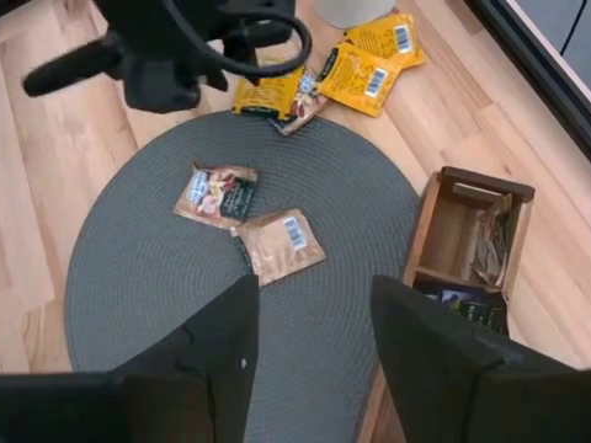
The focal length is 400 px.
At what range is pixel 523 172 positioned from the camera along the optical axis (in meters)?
0.372

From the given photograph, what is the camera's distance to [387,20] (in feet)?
1.395

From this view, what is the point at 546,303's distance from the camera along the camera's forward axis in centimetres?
34.0

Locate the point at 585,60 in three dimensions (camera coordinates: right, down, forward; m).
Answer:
(0.891, -0.494, 1.252)

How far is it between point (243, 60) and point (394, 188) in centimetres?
18.0

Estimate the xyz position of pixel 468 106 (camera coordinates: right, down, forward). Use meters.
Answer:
(0.169, -0.113, 0.397)

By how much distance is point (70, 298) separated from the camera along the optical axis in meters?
0.402

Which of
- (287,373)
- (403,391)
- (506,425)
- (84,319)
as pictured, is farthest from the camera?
(84,319)

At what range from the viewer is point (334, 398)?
342 millimetres

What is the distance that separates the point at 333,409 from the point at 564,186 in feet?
0.934

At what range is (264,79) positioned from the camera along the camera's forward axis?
431 mm

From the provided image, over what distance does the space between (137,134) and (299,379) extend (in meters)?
0.314

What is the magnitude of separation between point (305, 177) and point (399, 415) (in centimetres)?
32.3

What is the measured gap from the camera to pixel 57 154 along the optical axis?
454 mm

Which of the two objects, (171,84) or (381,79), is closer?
(171,84)

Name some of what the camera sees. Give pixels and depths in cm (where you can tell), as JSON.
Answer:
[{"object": "plant pot", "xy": [352, 10]}, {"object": "dark packet", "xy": [457, 307]}, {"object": "dark-and-pale packet", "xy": [218, 195], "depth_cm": 40.3}, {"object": "tan packet", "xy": [281, 244], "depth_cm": 37.3}, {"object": "wooden tray", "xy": [469, 251], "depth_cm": 35.1}, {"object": "brownish packet", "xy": [495, 251], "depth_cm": 31.0}]

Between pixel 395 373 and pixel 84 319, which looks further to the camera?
pixel 84 319

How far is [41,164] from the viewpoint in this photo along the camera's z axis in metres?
0.453
